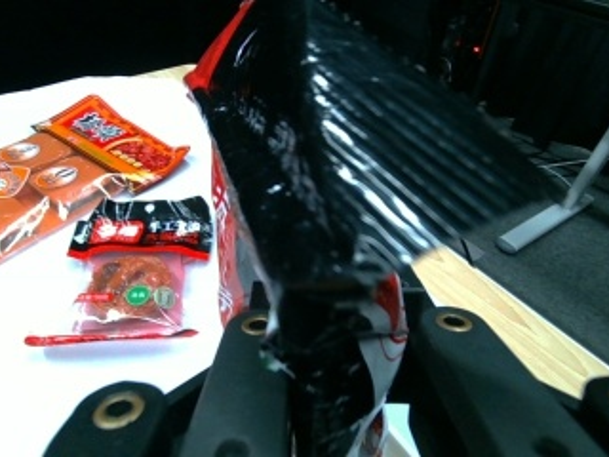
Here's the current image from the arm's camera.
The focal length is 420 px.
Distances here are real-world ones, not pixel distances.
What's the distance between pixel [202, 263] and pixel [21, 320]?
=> 13.8 centimetres
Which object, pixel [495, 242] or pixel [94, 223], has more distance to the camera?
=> Pixel [495, 242]
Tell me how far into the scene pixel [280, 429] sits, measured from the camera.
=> 5.2 centimetres
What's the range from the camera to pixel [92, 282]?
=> 30.6 centimetres
